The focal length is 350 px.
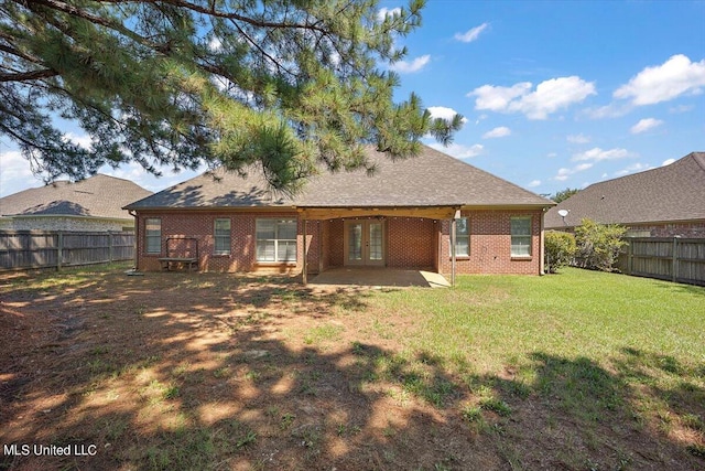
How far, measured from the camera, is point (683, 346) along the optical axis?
489cm

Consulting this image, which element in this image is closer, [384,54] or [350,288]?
[384,54]

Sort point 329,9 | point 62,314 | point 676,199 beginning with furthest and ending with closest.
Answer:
1. point 676,199
2. point 62,314
3. point 329,9

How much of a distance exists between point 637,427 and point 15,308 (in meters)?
9.58

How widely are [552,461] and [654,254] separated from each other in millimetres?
13188

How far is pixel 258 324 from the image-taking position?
6.17 m

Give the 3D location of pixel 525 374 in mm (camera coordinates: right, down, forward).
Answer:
(1984, 1587, 4023)

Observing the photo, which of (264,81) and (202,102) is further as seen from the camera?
(264,81)

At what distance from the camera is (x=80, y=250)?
48.9 feet

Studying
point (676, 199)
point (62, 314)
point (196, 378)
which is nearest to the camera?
point (196, 378)

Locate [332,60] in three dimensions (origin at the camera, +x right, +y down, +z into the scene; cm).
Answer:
(-34, -291, 585)

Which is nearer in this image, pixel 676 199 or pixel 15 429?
pixel 15 429

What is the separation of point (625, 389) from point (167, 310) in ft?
24.5

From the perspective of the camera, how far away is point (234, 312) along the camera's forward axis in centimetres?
709

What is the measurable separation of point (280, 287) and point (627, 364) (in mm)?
8117

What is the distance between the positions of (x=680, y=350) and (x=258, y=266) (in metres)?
12.1

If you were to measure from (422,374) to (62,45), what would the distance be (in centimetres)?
511

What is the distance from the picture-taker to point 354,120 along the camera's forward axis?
18.1 ft

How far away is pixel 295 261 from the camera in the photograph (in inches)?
538

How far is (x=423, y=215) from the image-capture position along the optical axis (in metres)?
10.2

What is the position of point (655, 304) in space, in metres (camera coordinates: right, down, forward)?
(6.52, 1.49, 7.56)

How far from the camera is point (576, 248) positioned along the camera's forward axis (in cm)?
1428

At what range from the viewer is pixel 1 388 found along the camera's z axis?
143 inches
